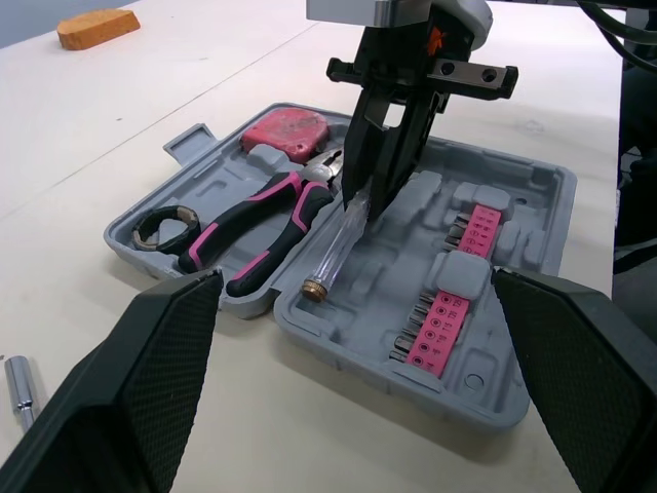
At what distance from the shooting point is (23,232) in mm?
276

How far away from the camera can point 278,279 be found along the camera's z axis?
21.3 centimetres

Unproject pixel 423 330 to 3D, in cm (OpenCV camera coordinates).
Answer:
(4.4, 3.8, 18.2)

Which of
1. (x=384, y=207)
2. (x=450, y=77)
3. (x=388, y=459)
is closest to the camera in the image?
(x=388, y=459)

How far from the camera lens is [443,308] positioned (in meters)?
0.189

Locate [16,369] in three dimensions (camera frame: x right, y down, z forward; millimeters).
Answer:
(-151, 60, 196)

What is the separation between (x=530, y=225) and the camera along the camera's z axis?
0.793 feet

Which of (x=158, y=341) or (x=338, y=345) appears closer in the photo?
(x=158, y=341)

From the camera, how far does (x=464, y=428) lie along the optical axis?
162mm

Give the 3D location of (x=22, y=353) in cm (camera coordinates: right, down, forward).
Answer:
(-15.6, 5.5, 20.6)

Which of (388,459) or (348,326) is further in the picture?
(348,326)

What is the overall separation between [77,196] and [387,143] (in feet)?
0.781

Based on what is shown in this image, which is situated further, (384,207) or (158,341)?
(384,207)

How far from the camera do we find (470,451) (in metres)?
0.155

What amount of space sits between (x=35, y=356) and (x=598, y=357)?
240mm

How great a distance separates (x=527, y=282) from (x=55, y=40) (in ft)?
2.504

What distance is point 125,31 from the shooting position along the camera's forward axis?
0.600 metres

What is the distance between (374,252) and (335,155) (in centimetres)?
10.3

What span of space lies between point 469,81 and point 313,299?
12.5 cm

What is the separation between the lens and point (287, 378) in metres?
0.184

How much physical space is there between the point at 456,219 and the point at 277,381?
13.8 cm

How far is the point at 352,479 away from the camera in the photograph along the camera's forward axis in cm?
15.1

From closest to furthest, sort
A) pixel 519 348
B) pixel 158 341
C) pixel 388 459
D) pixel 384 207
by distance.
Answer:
1. pixel 158 341
2. pixel 519 348
3. pixel 388 459
4. pixel 384 207
